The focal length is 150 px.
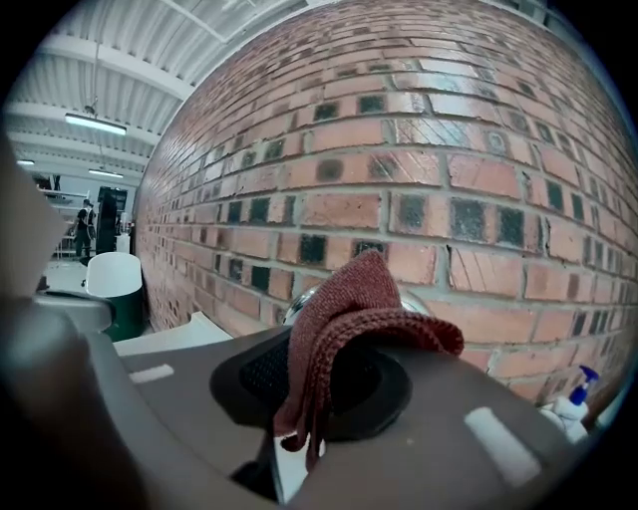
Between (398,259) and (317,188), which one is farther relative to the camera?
(317,188)

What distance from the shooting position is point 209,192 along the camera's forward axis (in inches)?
13.63

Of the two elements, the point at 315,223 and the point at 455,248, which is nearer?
the point at 455,248

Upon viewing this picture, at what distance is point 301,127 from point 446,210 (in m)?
0.264

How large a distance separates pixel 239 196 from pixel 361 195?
247 mm

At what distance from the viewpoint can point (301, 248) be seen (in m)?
0.223

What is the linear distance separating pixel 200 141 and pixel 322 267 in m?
0.673

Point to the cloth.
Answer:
(359,299)

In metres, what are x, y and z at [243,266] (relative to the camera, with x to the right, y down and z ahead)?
(-0.146, 0.029, 0.279)

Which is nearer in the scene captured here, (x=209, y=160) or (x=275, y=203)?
(x=275, y=203)

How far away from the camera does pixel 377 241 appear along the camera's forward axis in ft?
0.586

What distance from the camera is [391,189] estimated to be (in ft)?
0.556

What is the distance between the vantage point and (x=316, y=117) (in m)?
0.211

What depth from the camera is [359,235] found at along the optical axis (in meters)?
0.188

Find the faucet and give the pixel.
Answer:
(298, 299)

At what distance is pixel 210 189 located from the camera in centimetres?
34.4

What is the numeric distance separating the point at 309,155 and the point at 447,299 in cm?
27.9

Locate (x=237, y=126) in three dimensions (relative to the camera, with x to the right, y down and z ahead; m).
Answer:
(-0.218, -0.343, 0.309)

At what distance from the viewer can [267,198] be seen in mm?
252
